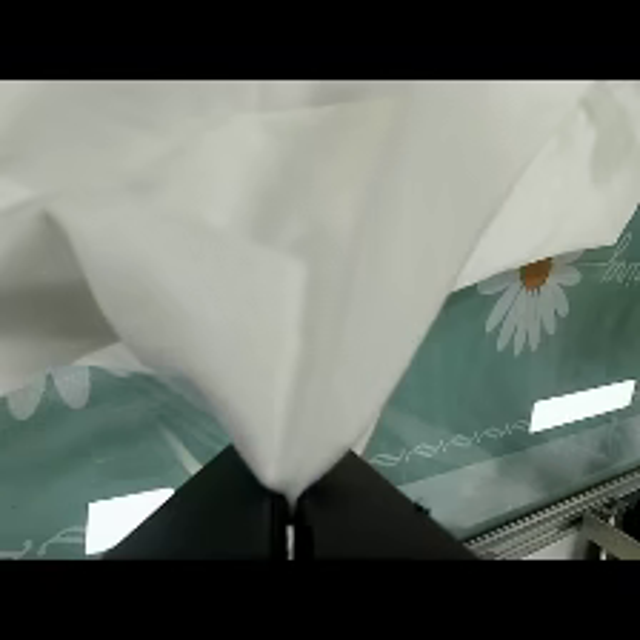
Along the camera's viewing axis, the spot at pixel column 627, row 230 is 0.501 meters out.
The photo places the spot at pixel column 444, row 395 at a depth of 0.400 meters.
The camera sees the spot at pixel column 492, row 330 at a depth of 0.418 meters.
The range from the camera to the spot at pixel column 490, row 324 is 0.415 meters.
